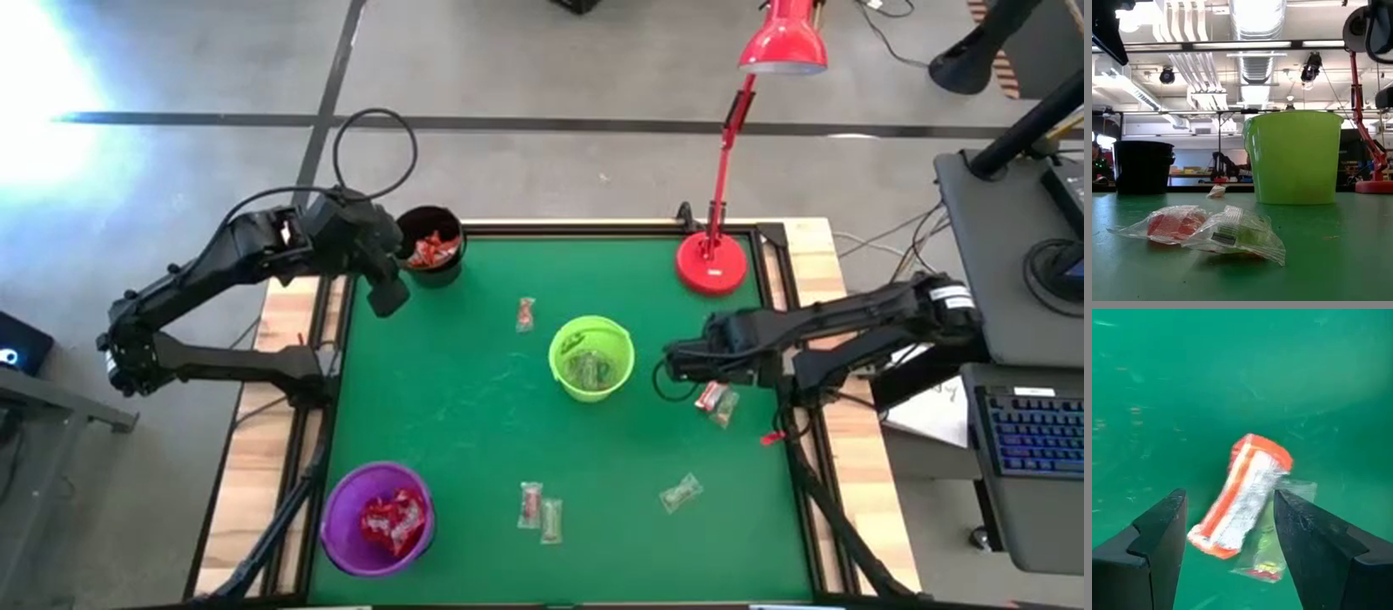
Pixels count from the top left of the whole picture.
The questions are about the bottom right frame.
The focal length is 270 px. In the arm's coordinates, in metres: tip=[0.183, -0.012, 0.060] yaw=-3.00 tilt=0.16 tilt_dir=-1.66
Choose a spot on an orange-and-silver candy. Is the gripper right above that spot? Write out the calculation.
Orange-and-silver candy: at (1240, 494)
Where the gripper would land: (1223, 464)
Error right in the image ≈ 0.009 m
Error up in the image ≈ -0.015 m
Image right, in the arm's axes = (cos(yaw), sin(yaw)) = (cos(-3.00), sin(-3.00)) = (-0.990, -0.141)
Image up, in the arm's axes = (-sin(yaw), cos(yaw)) = (0.141, -0.990)
Move = error right * image right + error up * image up = 0.009 * (-0.990, -0.141) + (-0.015) * (0.141, -0.990) = (-0.011, 0.014) m
New position = tip + move = (0.183, -0.012) + (-0.011, 0.014) = (0.172, 0.002) m
Distance to move = sqrt((-0.011)^2 + 0.014^2) = 0.018 m
Lined up (within 0.02 m)? 0.018 < 0.02, so yes
